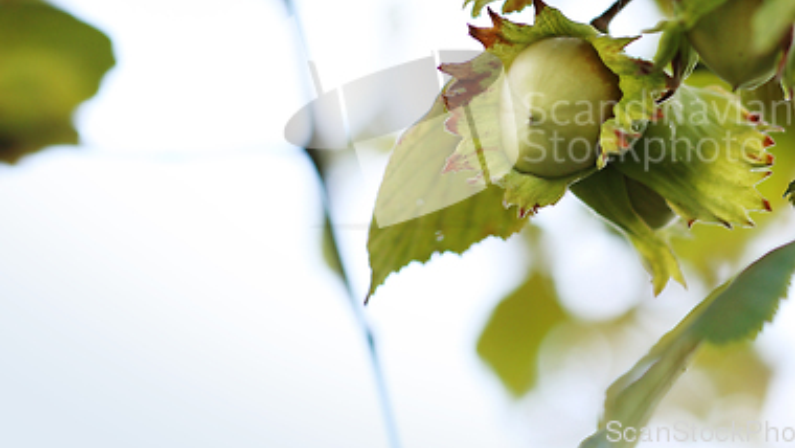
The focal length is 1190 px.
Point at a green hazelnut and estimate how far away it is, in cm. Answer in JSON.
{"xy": [555, 107], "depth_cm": 15.1}
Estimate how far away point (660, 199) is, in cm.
16.6
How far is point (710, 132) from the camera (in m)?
0.168
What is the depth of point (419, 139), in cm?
16.5
